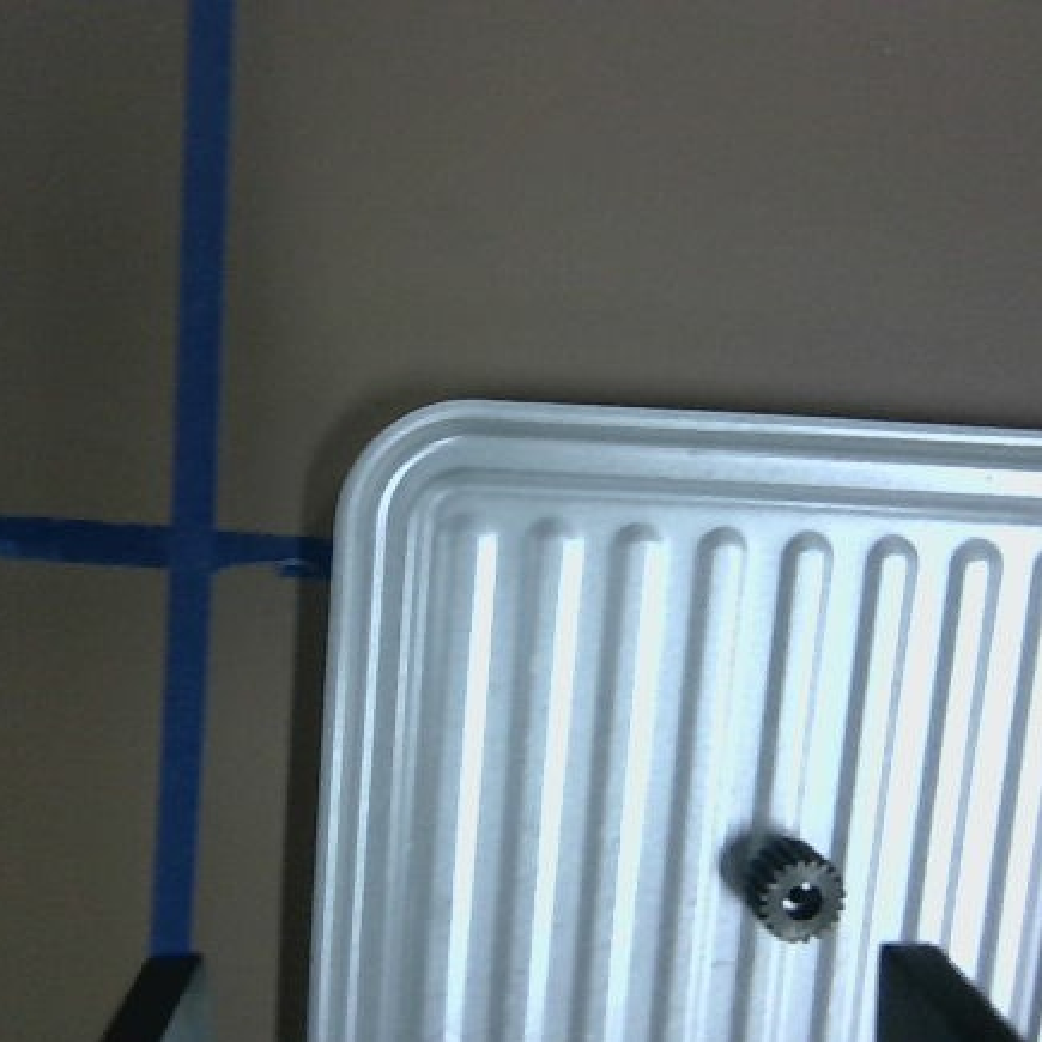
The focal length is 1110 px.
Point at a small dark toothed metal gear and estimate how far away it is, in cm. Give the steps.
Pixel: (796, 892)
Edges: (755, 852), (829, 926)
Apparent size = sqrt((829 - 755)**2 + (926 - 852)**2) = 105 px
Actual size ~ 2.3 cm
Depth = focal length * actual size / apparent size = 1110 * 2.3 / 105 = 24.3 cm
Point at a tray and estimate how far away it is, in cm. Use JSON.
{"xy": [643, 640], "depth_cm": 26.3}
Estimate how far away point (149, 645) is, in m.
0.260
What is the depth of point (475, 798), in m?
0.266
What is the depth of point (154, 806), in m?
0.265
